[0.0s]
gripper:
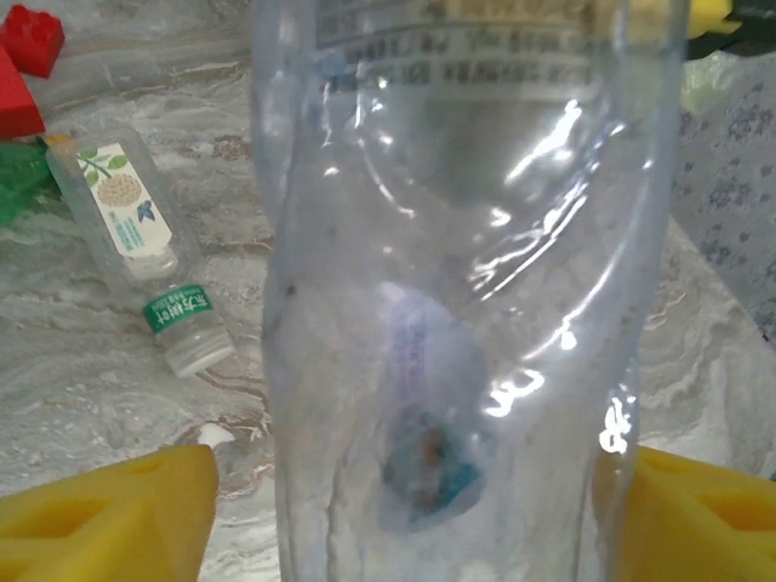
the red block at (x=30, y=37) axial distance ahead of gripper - 13.1 inches
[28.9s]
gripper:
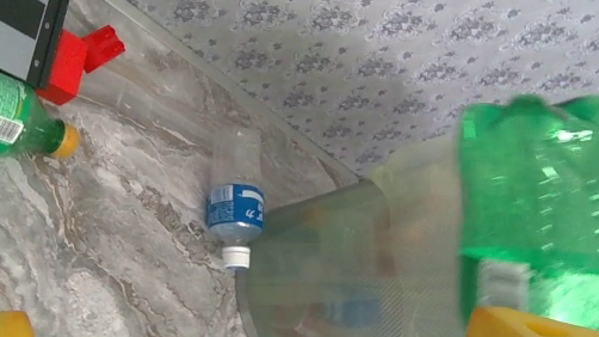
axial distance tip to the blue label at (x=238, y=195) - 15.1 inches
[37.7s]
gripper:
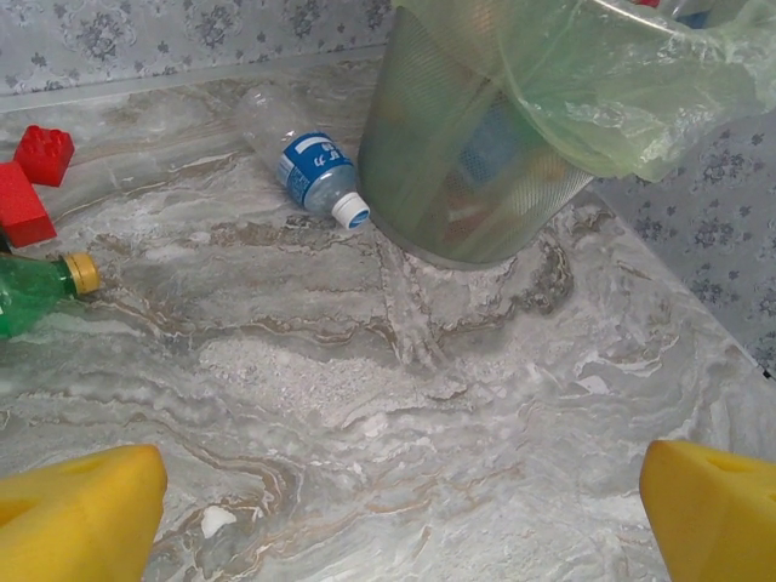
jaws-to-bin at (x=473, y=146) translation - 2.2 inches to the right, 0.6 inches up, 11.9 inches forward
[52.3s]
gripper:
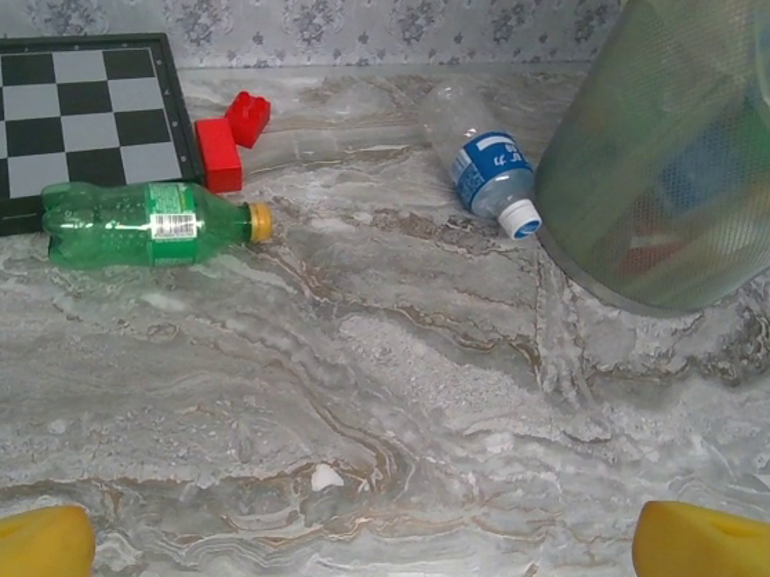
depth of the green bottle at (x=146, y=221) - 14.8 inches
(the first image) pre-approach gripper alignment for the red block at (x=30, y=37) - 11.0 inches to the left, 3.6 inches up
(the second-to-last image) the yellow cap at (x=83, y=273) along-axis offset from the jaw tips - 9.7 inches
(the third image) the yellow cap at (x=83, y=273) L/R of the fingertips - Left
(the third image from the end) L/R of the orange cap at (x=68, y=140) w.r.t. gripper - Left
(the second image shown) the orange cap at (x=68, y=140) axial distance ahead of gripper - 11.7 inches
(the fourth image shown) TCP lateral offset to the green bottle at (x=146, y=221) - 5.9 inches to the left
